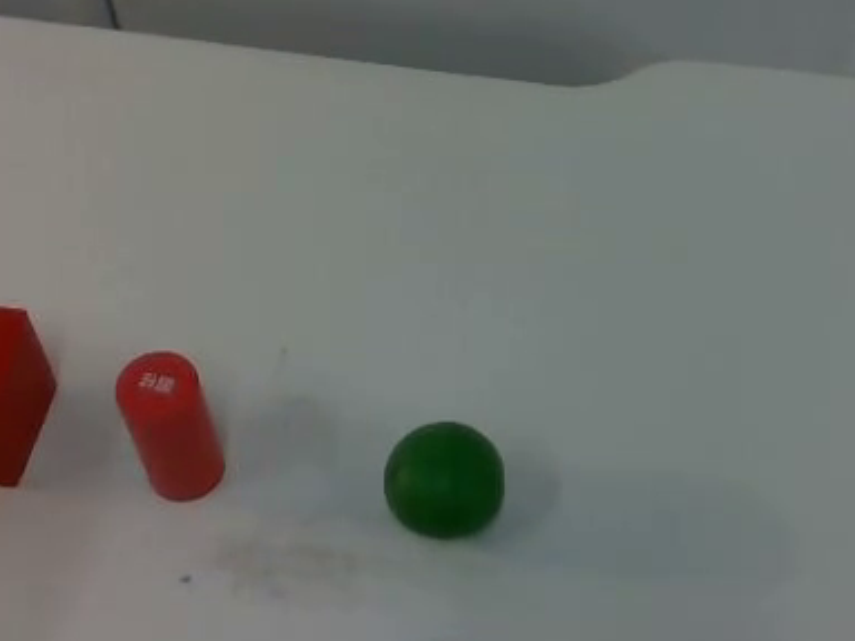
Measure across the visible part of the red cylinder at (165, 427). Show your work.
True size ≈ 2.8 cm
Edges: (132, 439), (208, 413)
Size in the image = √((208 − 132)² + (439 − 413)²) = 80 px
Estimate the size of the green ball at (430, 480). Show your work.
True size ≈ 4.3 cm
Edges: (385, 480), (503, 480)
Size in the image = 503 − 385 = 118 px
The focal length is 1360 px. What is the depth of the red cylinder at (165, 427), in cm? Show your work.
Distance from the camera = focal length × true size / size in the image = 1360 × 2.8 / 80 = 47.6 cm
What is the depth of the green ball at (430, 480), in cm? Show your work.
Distance from the camera = focal length × true size / size in the image = 1360 × 4.3 / 118 = 49.6 cm
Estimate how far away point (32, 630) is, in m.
0.488
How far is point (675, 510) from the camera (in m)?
0.526
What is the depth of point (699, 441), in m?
0.545
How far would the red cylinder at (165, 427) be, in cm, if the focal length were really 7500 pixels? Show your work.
Distance from the camera = focal length × true size / size in the image = 7500 × 2.8 / 80 = 262.5 cm
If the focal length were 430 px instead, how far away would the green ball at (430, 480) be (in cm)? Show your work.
Distance from the camera = focal length × true size / size in the image = 430 × 4.3 / 118 = 15.7 cm
